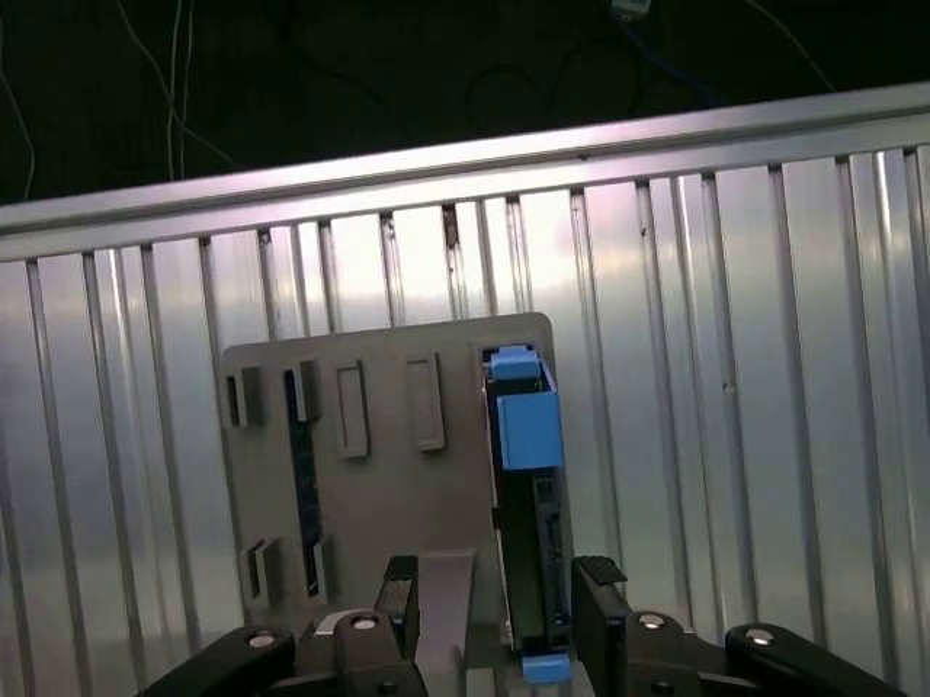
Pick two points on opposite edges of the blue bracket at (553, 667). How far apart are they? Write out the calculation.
True size ≈ 1.6 cm
Opposite edges: (524, 671), (570, 666)
Apparent size = √((570 - 524)² + (671 - 666)²) = 46 px
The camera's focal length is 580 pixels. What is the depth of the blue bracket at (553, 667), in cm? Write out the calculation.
Depth = focal length · true size / apparent size = 580 · 1.6 / 46 = 20.2 cm
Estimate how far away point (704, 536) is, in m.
0.35
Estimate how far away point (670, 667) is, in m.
0.10
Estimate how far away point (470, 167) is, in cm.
36.1
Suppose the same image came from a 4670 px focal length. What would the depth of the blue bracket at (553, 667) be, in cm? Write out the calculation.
Depth = focal length · true size / apparent size = 4670 · 1.6 / 46 = 162.4 cm
